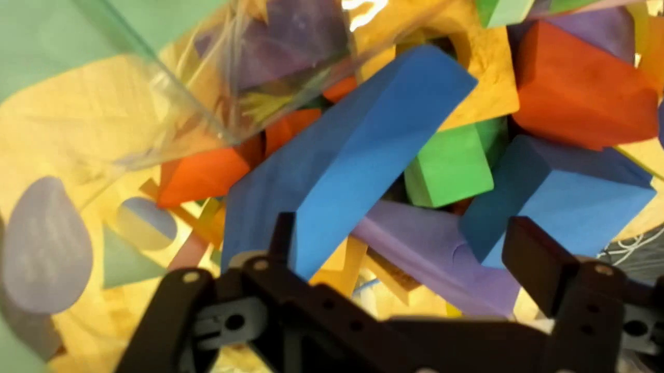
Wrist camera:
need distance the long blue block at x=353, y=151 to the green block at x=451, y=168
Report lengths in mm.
About 80 millimetres.
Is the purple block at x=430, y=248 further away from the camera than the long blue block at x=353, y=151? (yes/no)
yes
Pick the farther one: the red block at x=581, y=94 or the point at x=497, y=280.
It would be the point at x=497, y=280.
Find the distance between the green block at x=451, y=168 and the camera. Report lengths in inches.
Its depth is about 8.5 inches.
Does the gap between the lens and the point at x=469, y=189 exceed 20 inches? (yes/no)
no
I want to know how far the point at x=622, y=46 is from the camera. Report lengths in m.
0.207 metres, roughly.
